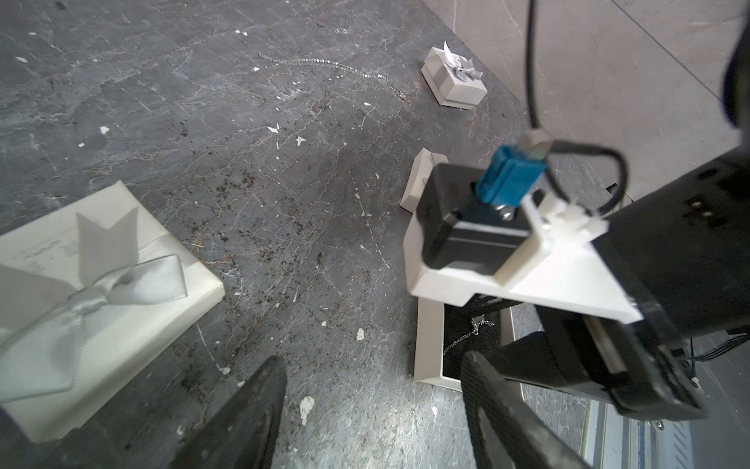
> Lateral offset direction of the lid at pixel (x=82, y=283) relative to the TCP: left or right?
Left
